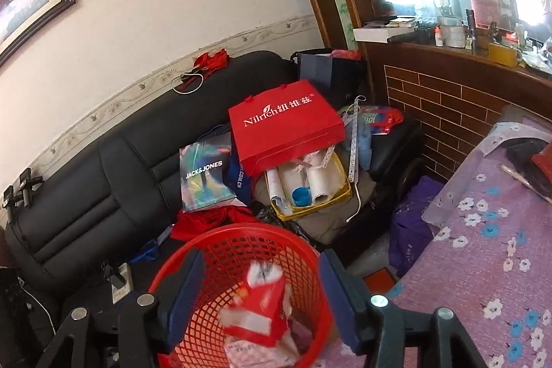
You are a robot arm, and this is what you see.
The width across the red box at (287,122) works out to 345 millimetres.
